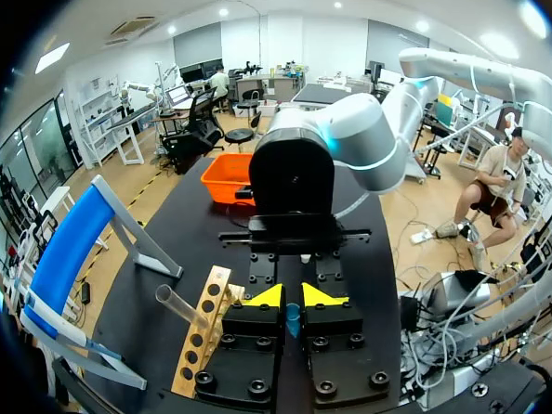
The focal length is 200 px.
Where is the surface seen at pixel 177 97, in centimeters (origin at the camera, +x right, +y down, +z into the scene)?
(-113.4, -122.5, 177.0)

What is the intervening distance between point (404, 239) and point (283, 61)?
4.691 metres

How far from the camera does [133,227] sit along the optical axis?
0.955 feet

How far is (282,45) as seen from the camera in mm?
3568

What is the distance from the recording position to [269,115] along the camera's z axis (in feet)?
11.140

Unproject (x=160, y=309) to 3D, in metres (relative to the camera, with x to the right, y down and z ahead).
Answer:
(-0.258, 0.220, 0.334)

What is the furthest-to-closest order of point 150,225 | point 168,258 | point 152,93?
point 152,93, point 150,225, point 168,258

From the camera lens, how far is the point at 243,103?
8.058ft

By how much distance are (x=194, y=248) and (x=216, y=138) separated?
149.1cm

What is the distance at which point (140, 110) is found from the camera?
238.0cm

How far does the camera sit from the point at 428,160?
2309 mm

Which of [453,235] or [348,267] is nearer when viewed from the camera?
[348,267]

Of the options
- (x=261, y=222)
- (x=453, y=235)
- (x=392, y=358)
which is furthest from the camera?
(x=453, y=235)

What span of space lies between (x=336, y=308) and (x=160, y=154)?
3.282m

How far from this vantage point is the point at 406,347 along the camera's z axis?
65.9 centimetres

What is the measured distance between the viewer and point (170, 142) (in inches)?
60.29

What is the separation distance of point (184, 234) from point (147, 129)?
5026 millimetres

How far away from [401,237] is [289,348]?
1463mm

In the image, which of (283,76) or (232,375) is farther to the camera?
(283,76)

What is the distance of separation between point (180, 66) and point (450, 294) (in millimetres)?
7219

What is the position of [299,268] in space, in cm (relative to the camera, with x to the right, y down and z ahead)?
(5.0, 13.2, 40.6)

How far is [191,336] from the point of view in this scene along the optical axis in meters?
0.232

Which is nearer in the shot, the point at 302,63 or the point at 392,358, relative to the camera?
the point at 392,358
